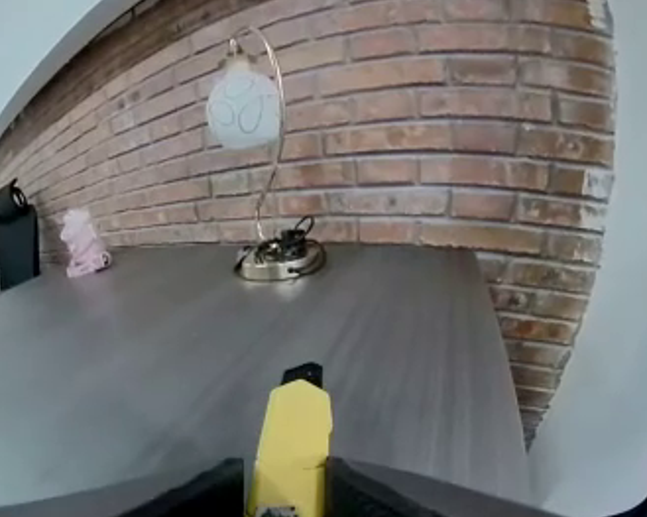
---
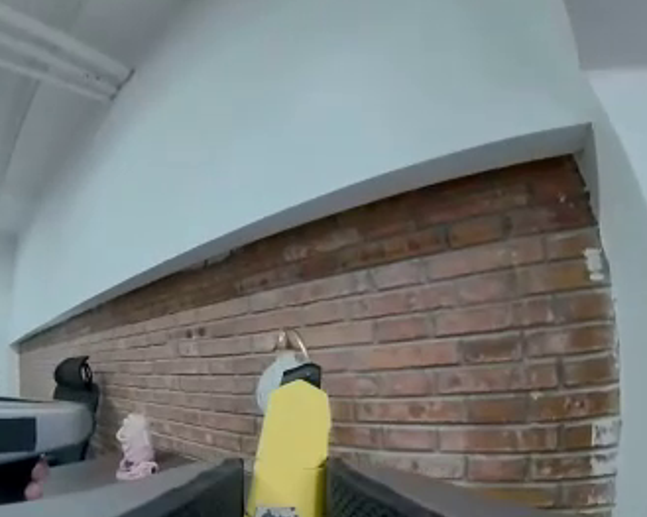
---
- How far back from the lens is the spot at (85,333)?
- 141.9 cm
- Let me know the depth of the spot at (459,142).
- 50.9 cm
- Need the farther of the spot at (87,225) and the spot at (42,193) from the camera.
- The spot at (42,193)
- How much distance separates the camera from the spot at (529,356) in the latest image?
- 48.7 cm
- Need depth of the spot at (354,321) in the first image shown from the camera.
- 32.6 cm
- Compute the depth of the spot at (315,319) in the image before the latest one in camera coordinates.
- 33.4 cm
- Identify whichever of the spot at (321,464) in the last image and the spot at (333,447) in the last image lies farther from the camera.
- The spot at (333,447) in the last image
